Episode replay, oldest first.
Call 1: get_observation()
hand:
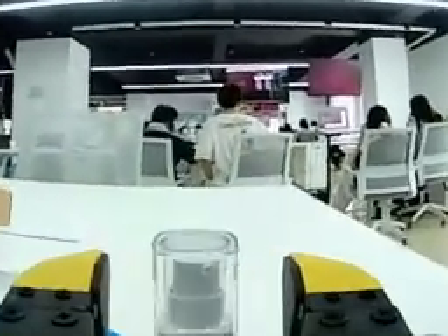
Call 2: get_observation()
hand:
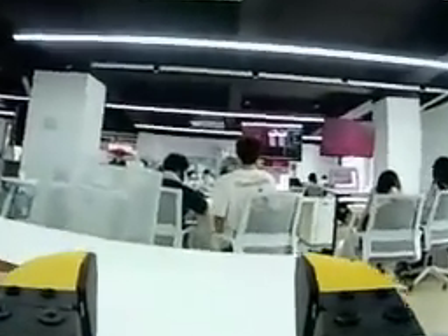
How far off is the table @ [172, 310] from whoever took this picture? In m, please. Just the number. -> 0.59
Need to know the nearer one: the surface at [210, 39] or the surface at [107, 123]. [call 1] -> surface at [107, 123]
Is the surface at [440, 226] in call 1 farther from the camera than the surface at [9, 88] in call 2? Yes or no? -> no
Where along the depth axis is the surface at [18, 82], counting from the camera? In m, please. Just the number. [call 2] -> 4.81
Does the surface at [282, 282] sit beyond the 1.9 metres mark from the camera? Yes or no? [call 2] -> no
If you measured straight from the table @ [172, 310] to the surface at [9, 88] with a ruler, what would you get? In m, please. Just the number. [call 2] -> 5.32
